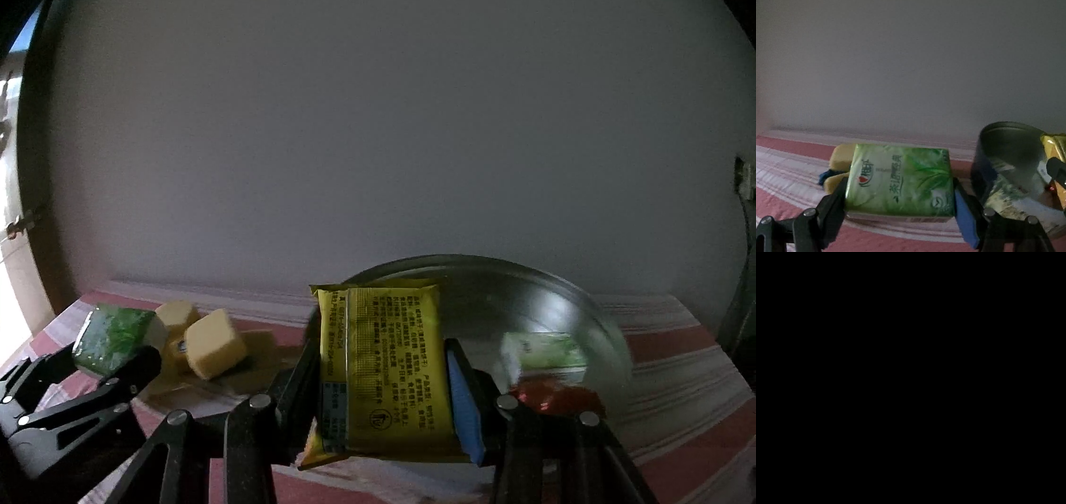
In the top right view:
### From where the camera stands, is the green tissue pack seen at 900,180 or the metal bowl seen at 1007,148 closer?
the green tissue pack

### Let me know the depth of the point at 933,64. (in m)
approx. 0.32m

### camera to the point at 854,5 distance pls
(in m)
approx. 0.26m

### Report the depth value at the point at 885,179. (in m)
approx. 0.09m

